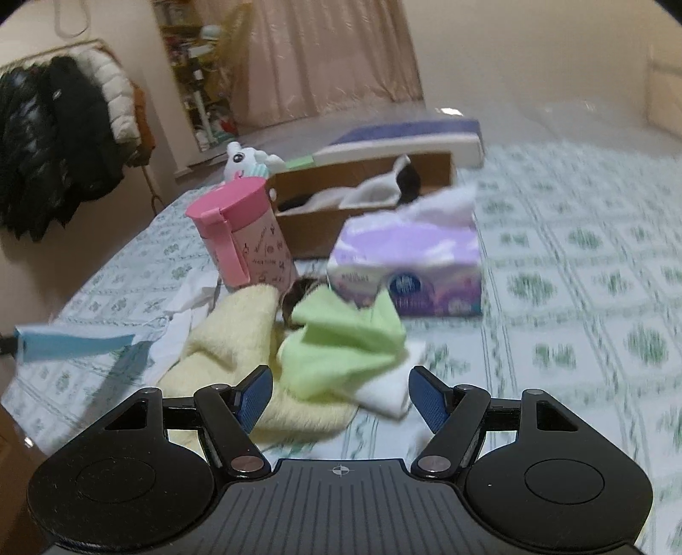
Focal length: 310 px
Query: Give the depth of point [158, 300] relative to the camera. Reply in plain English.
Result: Point [158, 300] has a depth from the camera of 445 mm.
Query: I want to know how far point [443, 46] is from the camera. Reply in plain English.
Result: Point [443, 46] is at a depth of 1023 mm.
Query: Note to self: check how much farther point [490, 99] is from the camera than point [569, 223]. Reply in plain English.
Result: The front-to-back separation from point [569, 223] back to point [490, 99] is 778 mm.
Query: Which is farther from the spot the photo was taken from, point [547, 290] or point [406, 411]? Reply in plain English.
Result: Of point [547, 290] and point [406, 411], the more distant from the viewpoint is point [547, 290].
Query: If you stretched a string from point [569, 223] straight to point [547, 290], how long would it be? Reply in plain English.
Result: Between point [569, 223] and point [547, 290], the distance is 158 mm.
